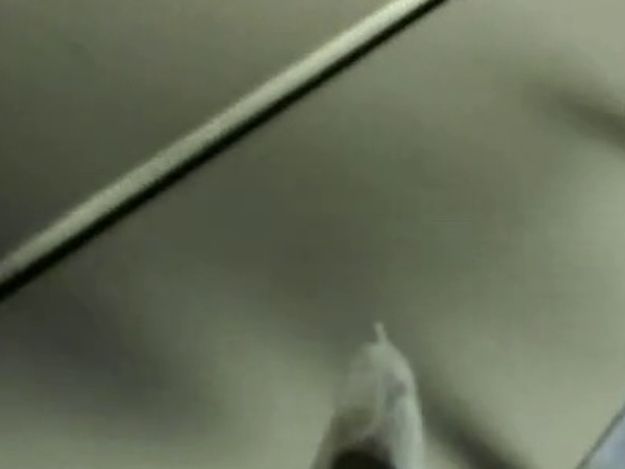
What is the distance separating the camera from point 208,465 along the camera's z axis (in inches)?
7.34

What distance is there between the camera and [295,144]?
0.234m

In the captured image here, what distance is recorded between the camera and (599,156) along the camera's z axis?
0.246m

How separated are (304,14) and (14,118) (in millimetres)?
67

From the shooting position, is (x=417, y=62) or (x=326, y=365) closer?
(x=326, y=365)

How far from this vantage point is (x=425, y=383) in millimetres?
203

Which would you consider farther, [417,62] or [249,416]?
[417,62]

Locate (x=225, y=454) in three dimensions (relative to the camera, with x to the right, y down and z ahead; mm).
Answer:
(-14, 36, 188)

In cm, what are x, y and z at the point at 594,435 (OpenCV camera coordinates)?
(5.1, 3.6, 20.1)

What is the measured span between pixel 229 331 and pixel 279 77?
0.064 m

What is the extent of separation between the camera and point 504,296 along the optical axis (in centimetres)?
21.7

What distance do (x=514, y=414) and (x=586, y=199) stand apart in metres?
0.058

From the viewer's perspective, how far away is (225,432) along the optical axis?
0.191 metres

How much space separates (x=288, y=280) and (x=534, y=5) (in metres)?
0.105

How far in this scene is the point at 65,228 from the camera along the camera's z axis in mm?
210

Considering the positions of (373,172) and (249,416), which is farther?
(373,172)

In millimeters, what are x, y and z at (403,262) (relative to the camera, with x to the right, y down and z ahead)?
(18, 5, 219)

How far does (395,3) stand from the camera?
26.3 cm

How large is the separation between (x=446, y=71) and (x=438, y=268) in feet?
0.182

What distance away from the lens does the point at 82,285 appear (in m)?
0.205
